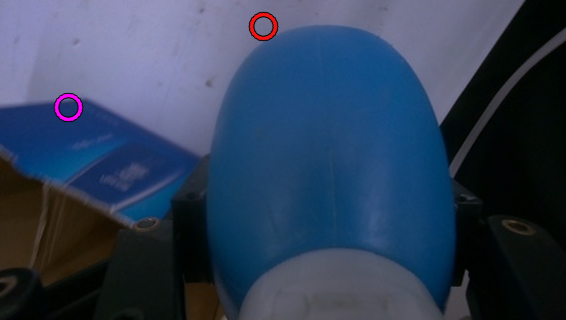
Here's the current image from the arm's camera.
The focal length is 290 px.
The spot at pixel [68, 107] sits thirty centimetres from the camera.
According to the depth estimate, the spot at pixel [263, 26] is thirty-one centimetres from the camera.
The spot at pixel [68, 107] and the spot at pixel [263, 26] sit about twenty-two centimetres from each other.
